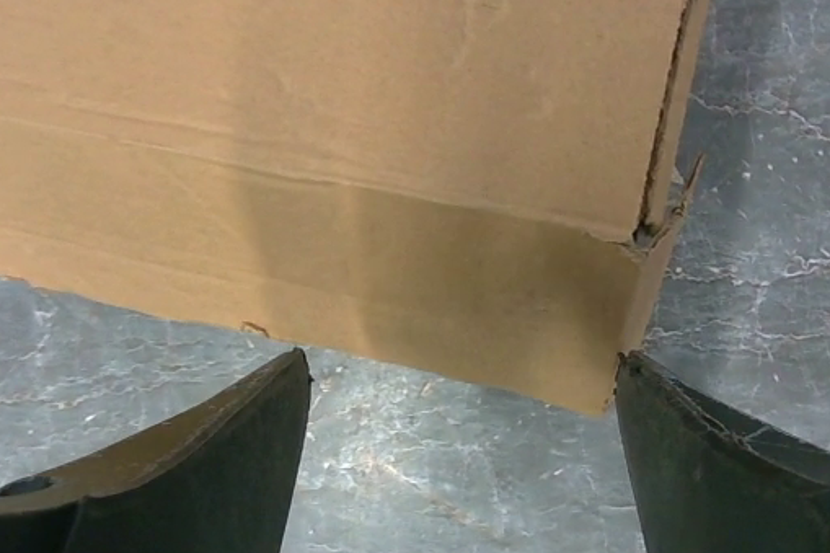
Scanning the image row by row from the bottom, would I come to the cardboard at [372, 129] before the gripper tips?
No.

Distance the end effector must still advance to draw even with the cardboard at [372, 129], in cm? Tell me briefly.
Close to 3.0 centimetres.

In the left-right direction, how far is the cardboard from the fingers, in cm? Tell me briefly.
Estimate: 1.8 centimetres left.

